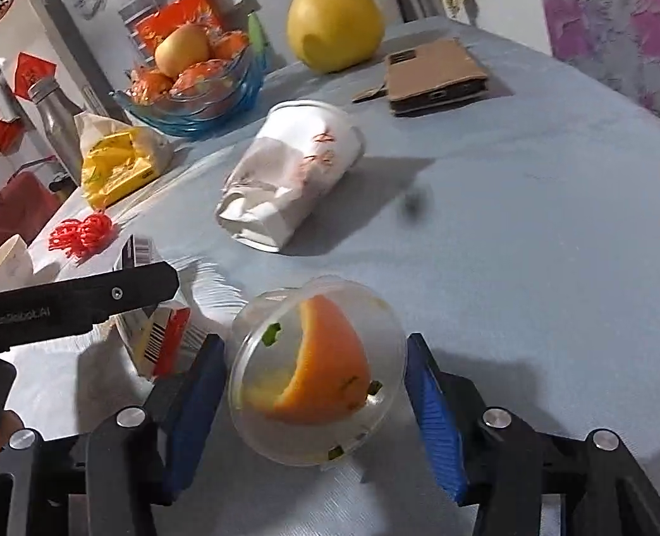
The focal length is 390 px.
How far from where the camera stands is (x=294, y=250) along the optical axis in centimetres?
22.4

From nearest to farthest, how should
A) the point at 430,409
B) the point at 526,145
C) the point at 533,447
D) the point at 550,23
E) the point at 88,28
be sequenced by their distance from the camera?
the point at 533,447 < the point at 430,409 < the point at 526,145 < the point at 550,23 < the point at 88,28

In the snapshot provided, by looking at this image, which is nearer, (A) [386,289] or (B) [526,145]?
(A) [386,289]

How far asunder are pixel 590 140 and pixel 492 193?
7.9cm

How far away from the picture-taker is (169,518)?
0.126 metres

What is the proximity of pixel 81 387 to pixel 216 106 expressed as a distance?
0.378 m

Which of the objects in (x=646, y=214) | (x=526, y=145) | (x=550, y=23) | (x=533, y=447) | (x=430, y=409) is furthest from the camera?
(x=550, y=23)

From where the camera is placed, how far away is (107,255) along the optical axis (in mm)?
340

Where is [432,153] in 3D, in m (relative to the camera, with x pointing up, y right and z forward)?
(0.074, 0.068, 0.241)

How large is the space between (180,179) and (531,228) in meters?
0.360

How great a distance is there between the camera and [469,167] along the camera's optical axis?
0.215 metres

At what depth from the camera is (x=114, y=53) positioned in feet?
6.597

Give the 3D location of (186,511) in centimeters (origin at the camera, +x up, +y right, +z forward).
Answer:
(-9.9, -5.6, 12.7)

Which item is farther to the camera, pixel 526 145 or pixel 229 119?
pixel 229 119

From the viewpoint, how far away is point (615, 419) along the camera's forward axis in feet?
0.304

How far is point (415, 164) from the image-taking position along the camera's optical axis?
240mm

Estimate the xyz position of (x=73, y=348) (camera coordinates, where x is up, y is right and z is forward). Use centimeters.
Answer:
(-6.5, -19.4, 24.5)

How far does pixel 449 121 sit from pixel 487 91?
5.5cm

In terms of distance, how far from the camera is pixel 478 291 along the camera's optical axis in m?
0.154

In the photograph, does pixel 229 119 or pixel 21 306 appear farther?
pixel 229 119

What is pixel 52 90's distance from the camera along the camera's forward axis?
1.405 feet

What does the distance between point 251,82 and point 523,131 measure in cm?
36.2

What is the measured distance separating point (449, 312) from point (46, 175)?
10.964 ft
